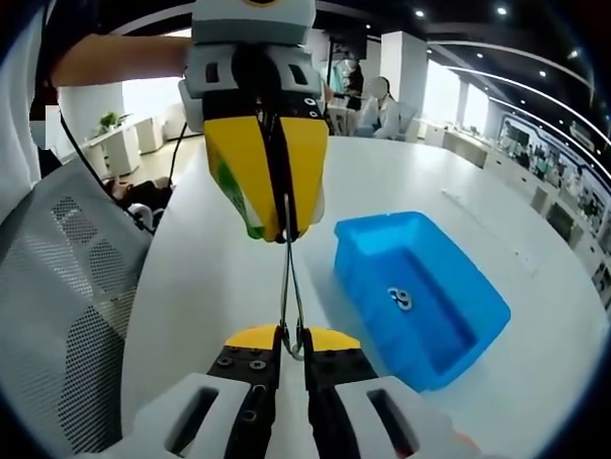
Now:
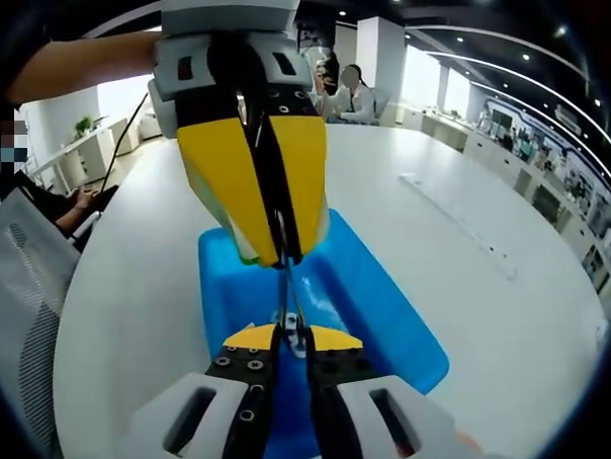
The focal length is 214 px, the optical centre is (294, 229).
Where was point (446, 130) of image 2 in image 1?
[466, 146]
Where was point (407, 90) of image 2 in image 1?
[427, 105]
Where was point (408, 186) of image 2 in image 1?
[450, 200]
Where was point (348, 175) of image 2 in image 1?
[404, 187]
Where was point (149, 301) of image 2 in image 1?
[264, 286]
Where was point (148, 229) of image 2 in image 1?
[237, 220]
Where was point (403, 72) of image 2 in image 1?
[425, 87]
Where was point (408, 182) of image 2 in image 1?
[449, 196]
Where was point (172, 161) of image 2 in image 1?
hidden
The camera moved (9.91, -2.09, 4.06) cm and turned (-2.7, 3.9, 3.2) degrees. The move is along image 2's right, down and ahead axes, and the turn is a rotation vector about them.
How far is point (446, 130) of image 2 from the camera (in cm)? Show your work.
Match in image 1: (466, 146)
Lens distortion: too large to triangulate
Estimated depth ≈ 219.3 cm
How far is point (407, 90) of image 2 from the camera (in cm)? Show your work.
Match in image 1: (427, 105)
Lens distortion: too large to triangulate
Estimated depth ≈ 328.6 cm
